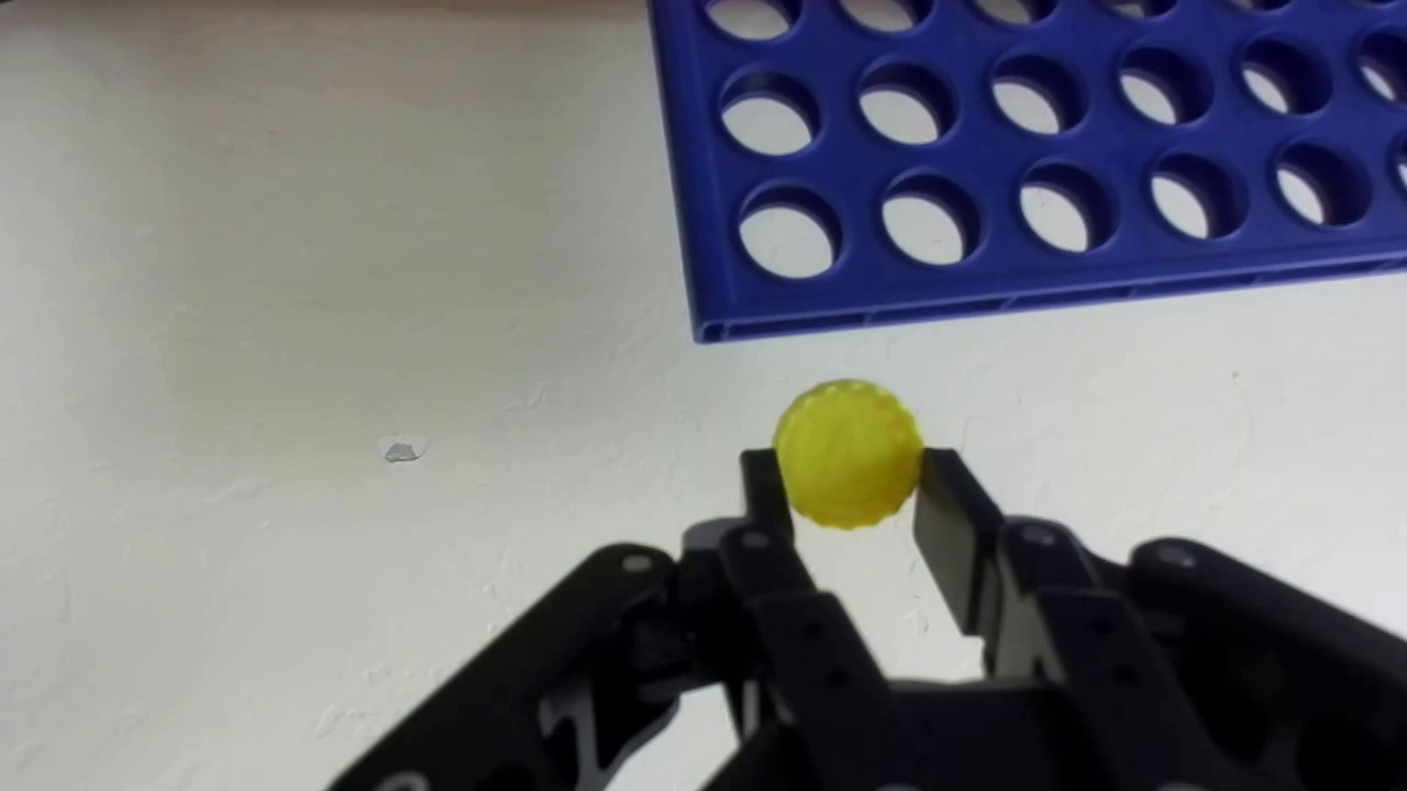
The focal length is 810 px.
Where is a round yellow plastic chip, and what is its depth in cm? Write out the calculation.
Position in the image: (848, 441)
Edges: (830, 382), (870, 524)
Apparent span = √((870 - 830)² + (524 - 382)²) = 148 px
Actual span ≈ 3.2 cm
Depth = focal length × actual span / apparent span = 810 × 3.2 / 148 = 17.5 cm
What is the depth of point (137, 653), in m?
0.316
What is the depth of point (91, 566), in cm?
32.0
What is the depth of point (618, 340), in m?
0.394
